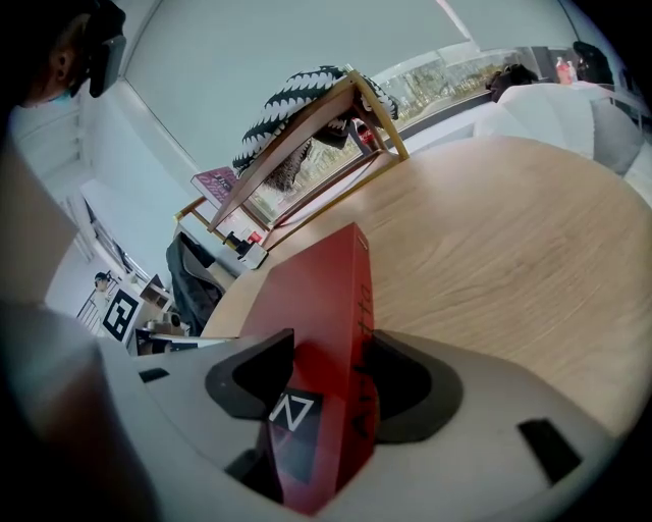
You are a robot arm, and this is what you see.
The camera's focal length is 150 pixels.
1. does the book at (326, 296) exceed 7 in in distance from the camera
No.
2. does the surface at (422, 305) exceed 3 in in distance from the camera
Yes.
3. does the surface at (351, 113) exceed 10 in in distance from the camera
Yes.
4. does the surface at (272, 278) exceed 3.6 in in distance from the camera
Yes.
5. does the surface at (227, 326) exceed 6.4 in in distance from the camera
Yes.
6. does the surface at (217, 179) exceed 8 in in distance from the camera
Yes.
